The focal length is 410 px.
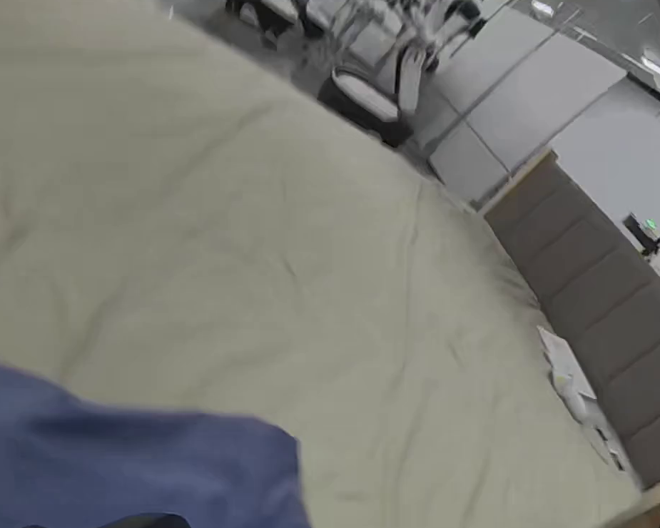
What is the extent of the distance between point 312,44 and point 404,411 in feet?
17.21

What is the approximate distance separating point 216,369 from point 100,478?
0.14 meters

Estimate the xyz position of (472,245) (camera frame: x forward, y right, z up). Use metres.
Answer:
(1.201, 0.437, 0.063)

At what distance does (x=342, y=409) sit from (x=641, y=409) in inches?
34.79

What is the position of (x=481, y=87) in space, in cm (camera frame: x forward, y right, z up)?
(349.6, 134.9, 174.4)

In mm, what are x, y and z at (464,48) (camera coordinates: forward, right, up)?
(3966, 1345, 2442)

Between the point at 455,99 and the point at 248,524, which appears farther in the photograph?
the point at 455,99

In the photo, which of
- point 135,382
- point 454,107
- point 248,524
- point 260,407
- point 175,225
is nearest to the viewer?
point 248,524

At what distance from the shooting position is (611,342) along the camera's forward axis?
89.6 centimetres

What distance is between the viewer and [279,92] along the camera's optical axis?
983 mm

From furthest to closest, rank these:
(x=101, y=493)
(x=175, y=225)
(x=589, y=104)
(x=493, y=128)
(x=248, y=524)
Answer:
1. (x=493, y=128)
2. (x=589, y=104)
3. (x=175, y=225)
4. (x=248, y=524)
5. (x=101, y=493)

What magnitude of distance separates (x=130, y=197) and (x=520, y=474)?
2.014ft

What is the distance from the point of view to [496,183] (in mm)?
2933

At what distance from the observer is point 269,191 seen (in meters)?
0.60

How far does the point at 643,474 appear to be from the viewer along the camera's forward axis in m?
0.69

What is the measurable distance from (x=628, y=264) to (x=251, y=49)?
10.231 feet

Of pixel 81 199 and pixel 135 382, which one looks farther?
pixel 81 199

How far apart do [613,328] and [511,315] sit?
0.31m

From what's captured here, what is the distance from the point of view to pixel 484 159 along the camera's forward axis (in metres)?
3.12

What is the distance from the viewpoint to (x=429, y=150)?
3.76 m

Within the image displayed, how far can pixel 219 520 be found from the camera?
22.6 centimetres

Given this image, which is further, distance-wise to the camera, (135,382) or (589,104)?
(589,104)

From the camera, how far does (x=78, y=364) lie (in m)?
0.25
